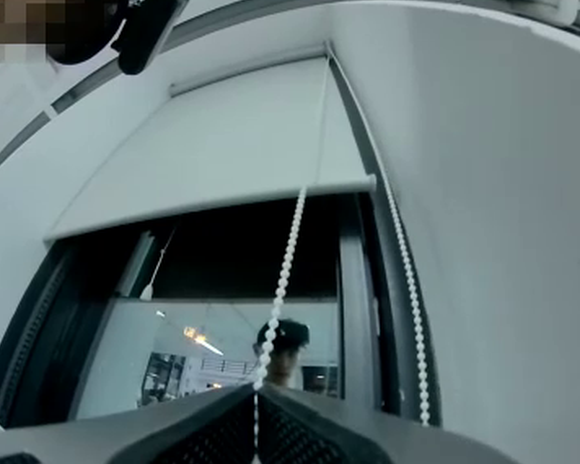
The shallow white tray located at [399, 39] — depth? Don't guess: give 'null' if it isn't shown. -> null
